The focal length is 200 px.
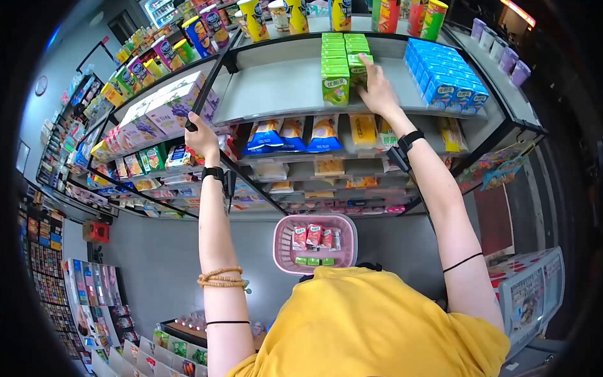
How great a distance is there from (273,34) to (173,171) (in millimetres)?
708

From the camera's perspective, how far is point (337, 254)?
1083mm

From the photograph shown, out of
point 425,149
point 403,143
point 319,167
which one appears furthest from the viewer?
point 319,167

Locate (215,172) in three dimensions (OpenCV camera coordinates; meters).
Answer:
(-0.204, -0.037, 0.429)

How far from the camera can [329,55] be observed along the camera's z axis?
41.0 cm

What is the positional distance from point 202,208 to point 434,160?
1.590 feet

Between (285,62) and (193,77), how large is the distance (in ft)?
1.07

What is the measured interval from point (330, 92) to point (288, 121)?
21.5 cm

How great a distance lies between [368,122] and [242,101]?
419 millimetres

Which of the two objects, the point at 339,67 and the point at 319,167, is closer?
the point at 339,67

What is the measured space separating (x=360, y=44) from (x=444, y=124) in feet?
1.48

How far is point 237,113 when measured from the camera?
543mm

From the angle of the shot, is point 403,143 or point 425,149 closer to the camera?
point 425,149

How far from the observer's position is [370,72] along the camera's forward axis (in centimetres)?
38.2

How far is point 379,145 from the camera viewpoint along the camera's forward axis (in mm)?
589

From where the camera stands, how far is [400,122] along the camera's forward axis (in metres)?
0.38

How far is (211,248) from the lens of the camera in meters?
0.33

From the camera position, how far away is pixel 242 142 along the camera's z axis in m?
0.69

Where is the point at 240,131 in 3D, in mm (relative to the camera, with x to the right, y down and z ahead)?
(-230, -214, 687)

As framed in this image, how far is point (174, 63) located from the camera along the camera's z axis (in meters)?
0.57

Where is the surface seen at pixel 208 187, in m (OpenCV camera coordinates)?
(-0.207, -0.001, 0.400)

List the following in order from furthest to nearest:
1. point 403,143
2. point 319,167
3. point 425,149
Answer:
point 319,167, point 403,143, point 425,149

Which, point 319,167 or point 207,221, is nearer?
point 207,221
